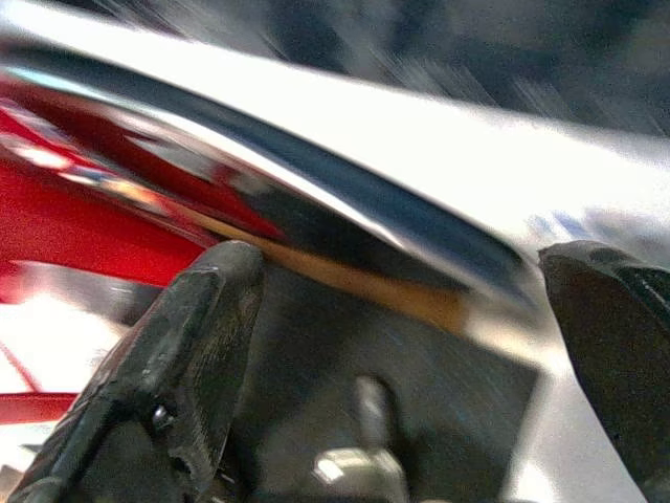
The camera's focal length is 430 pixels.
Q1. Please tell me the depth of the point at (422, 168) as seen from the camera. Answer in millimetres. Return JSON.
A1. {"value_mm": 161}

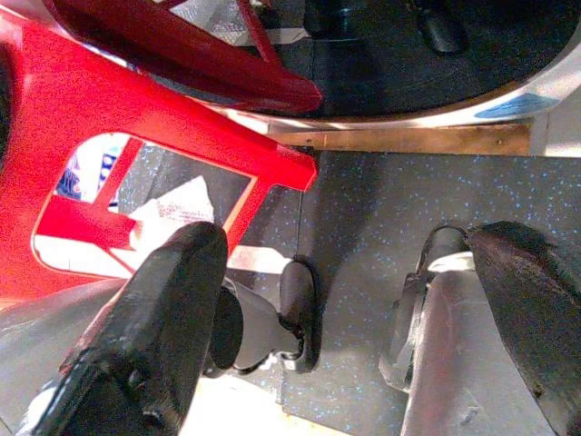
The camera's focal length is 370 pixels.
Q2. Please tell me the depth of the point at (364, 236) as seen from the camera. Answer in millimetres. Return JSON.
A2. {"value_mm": 635}

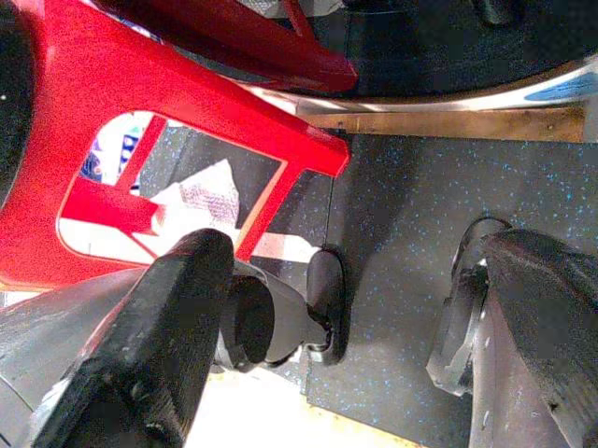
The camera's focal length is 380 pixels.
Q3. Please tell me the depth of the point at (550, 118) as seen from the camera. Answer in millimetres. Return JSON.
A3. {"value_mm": 565}

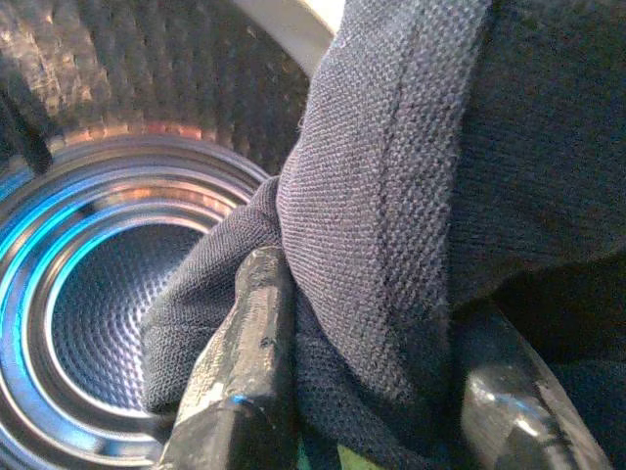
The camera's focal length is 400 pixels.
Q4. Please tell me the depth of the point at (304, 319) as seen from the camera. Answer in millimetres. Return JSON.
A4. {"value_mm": 70}

